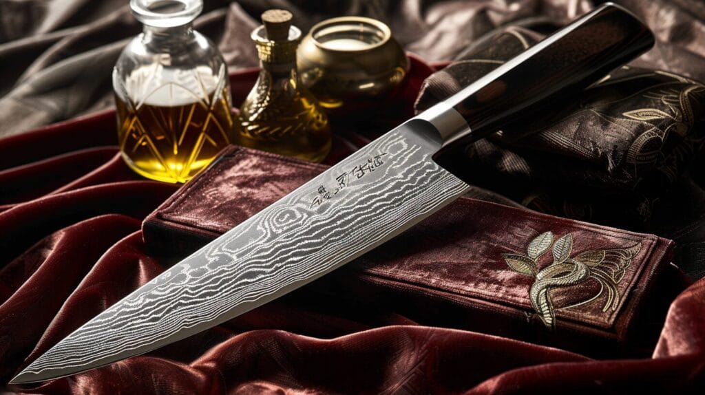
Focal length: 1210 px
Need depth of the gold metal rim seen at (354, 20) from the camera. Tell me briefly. Approximately 25.0 inches.
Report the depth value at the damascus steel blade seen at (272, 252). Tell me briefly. It's roughly 19.8 inches from the lens.
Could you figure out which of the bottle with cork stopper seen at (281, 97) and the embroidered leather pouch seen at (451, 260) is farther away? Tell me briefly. Farther: the bottle with cork stopper
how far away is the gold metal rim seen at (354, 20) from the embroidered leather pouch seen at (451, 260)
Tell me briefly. 7.2 inches
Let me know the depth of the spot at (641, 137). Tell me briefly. The depth is 21.3 inches.
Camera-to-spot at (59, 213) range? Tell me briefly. Maybe 22.5 inches.
